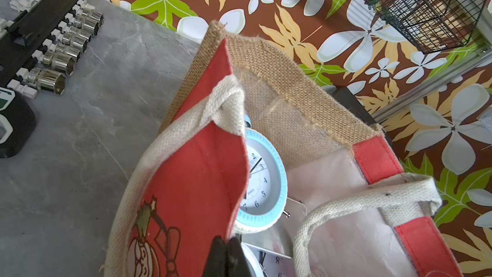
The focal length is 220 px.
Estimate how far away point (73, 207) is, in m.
0.26
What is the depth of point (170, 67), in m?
0.45
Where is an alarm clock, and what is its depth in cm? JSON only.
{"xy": [263, 202], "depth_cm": 18.5}
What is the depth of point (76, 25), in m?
0.37
